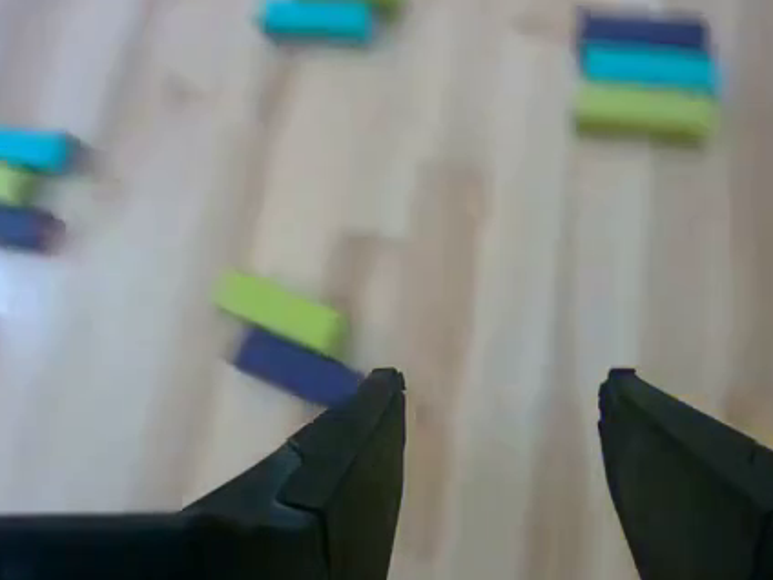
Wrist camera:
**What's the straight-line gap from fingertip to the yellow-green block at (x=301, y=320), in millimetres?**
About 234 millimetres from the yellow-green block at (x=301, y=320).

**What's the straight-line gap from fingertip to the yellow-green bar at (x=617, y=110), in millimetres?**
About 272 millimetres from the yellow-green bar at (x=617, y=110).

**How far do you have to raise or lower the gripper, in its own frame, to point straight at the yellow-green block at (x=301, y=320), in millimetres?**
In the end effector's frame, the vertical correction needed to align with the yellow-green block at (x=301, y=320) is 71 millimetres down.

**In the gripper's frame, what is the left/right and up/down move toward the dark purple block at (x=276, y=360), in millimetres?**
Aligning the claw with the dark purple block at (x=276, y=360) in the gripper's frame takes 105 millimetres left and 89 millimetres down.

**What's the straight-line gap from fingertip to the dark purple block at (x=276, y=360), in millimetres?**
About 236 millimetres from the dark purple block at (x=276, y=360).

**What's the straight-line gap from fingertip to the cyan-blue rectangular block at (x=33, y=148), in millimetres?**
About 397 millimetres from the cyan-blue rectangular block at (x=33, y=148).

